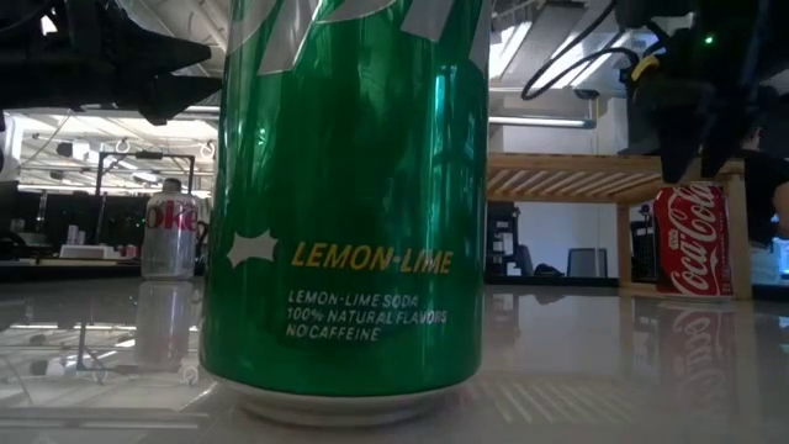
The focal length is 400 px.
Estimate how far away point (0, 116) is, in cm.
39.1
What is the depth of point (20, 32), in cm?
38.7
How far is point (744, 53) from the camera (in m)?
0.368
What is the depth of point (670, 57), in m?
0.412
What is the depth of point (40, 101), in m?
0.388
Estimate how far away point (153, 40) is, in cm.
37.6
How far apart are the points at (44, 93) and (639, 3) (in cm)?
55.6
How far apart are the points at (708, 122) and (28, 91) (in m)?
0.625
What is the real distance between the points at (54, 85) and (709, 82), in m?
0.591
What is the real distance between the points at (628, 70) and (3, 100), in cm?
62.1
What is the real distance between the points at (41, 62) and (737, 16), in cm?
63.5
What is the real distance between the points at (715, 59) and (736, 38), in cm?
2.1
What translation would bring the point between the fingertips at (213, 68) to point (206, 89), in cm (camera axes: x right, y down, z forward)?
-2.2, 1.3, 3.0
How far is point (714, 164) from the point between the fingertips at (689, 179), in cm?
4.1
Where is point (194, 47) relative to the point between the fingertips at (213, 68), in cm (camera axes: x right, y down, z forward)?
0.0, -0.4, -4.3
